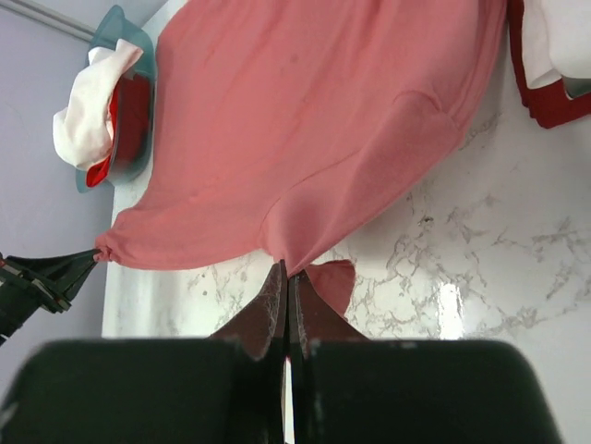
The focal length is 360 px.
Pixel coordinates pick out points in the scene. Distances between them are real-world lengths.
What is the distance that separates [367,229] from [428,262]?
0.211 ft

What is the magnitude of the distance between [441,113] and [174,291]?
0.491 meters

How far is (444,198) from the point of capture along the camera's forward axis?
28.5 cm

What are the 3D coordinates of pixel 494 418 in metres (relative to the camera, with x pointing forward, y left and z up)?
(0.030, -0.017, -0.016)

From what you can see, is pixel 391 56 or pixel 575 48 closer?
pixel 575 48

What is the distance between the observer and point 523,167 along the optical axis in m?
0.248

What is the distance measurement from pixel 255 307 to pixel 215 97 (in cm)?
49.2

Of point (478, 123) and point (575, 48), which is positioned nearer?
point (575, 48)

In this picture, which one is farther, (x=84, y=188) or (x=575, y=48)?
(x=84, y=188)

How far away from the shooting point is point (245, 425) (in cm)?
4.4

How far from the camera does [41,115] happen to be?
0.776 m

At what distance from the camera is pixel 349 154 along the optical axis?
1.096 feet

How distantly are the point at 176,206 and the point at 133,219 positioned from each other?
8.6 centimetres

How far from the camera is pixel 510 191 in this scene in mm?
252

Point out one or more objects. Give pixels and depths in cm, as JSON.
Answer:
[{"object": "shirt", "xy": [314, 120], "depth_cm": 38.3}]

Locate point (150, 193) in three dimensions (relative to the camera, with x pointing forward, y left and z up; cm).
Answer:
(61.5, 24.4, 4.9)

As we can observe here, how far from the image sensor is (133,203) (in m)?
0.741

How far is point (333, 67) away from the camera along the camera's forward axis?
0.369 metres
